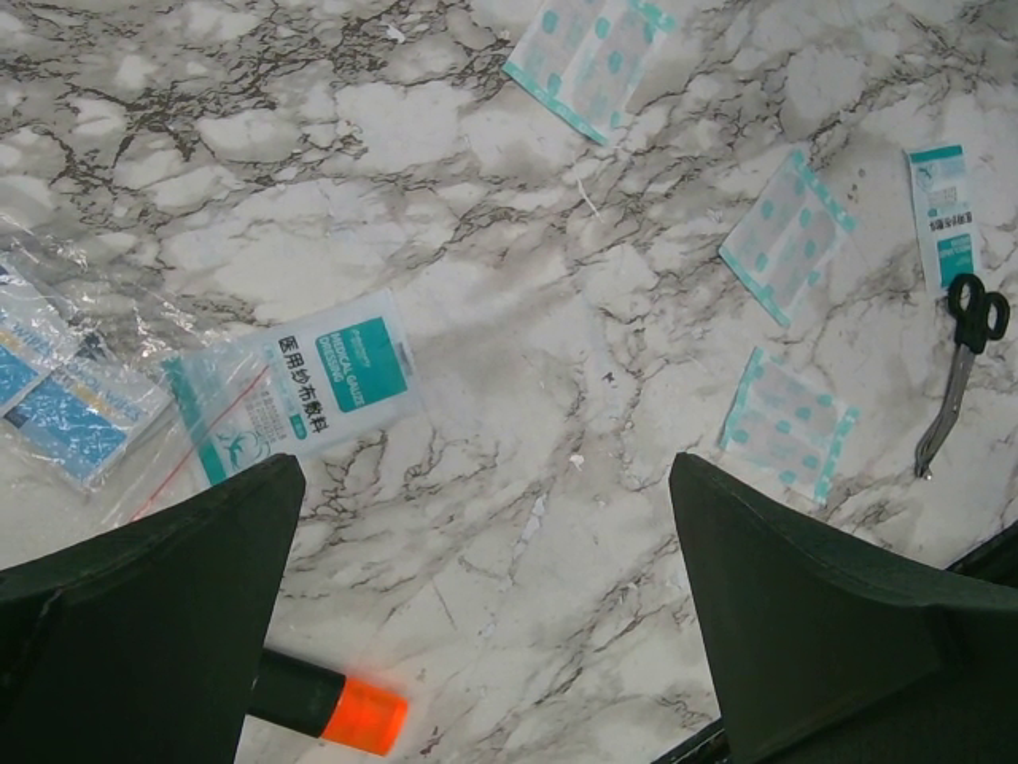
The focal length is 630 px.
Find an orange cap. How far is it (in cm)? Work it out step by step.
Position in the image: (369, 715)
Opposite edges: (335, 707), (398, 731)
Size in the image = √((398 − 335)² + (731 − 707)²) = 67 px
Physical size ≈ 3.1 cm
Depth = focal length × physical size ÷ size in the image = 630 × 3.1 ÷ 67 = 29.1 cm
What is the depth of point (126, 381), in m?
0.244
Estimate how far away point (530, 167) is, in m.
0.314
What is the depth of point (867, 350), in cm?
39.7
